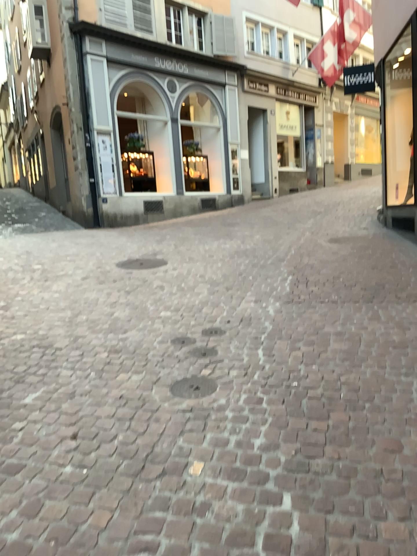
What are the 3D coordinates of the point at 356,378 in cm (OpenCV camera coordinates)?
(88, 63, 275)

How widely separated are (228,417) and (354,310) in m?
1.94

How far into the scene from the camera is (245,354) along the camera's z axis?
3.25 metres

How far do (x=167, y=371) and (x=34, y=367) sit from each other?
36.5 inches

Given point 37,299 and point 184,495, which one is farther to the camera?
point 37,299

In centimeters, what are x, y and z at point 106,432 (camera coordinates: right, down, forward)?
(-51, 81, 236)

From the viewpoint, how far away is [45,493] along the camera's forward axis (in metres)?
1.93

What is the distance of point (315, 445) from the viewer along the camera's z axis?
214cm

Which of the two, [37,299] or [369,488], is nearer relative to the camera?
[369,488]

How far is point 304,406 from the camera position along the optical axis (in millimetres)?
2488

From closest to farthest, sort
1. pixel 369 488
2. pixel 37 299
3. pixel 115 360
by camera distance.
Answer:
pixel 369 488
pixel 115 360
pixel 37 299

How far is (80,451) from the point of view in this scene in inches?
86.5

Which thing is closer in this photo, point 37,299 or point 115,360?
point 115,360

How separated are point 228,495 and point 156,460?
16.0 inches

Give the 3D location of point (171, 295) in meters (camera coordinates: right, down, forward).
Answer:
(-0.37, 0.24, 4.80)

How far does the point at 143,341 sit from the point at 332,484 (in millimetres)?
2005

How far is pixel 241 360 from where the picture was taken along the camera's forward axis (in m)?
3.14

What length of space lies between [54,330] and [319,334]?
215 cm

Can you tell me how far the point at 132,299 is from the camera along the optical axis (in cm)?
466

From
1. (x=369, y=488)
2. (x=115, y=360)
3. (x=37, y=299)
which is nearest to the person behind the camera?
(x=369, y=488)

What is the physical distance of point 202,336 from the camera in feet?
11.9

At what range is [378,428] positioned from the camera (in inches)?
87.9

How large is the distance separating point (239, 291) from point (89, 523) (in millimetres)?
3286
